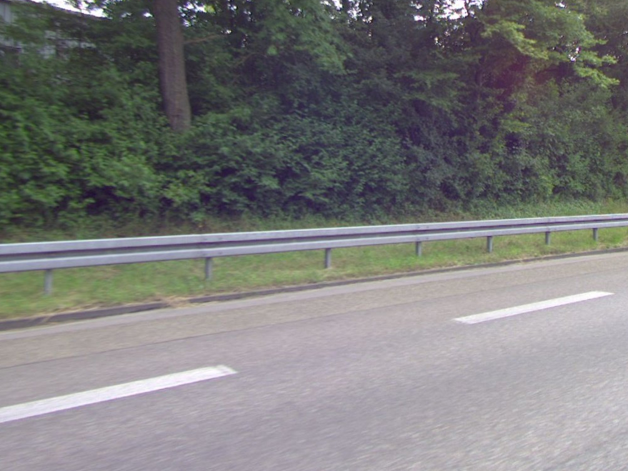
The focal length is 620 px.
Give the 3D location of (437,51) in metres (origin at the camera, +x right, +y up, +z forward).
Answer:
(2.80, 4.00, 13.54)

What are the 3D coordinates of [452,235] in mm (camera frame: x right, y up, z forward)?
(2574, -11, 11351)

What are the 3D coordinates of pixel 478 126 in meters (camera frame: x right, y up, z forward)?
(4.37, 2.78, 15.97)

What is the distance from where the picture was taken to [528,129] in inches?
731

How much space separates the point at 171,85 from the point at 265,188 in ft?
8.75

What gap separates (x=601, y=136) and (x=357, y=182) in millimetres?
11495

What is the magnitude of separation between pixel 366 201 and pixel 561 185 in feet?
29.3

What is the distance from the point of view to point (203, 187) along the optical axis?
12489 millimetres

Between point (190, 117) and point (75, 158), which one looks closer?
point (75, 158)

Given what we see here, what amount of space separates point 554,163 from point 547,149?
933mm

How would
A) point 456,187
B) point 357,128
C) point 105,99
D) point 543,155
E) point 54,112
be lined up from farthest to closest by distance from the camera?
1. point 543,155
2. point 456,187
3. point 357,128
4. point 105,99
5. point 54,112

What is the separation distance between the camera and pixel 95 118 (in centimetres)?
1248

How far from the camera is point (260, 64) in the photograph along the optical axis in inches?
571

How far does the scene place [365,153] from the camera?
45.3 ft

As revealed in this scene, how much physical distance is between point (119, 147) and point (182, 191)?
1458mm

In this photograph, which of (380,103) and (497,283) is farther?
(380,103)

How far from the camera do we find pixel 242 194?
12.5 meters

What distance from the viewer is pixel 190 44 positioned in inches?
500

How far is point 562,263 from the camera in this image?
11.7 metres

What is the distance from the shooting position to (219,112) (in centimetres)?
1309

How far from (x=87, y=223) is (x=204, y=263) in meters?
2.45

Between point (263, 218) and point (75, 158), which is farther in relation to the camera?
point (263, 218)

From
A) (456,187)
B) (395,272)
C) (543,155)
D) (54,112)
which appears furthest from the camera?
(543,155)
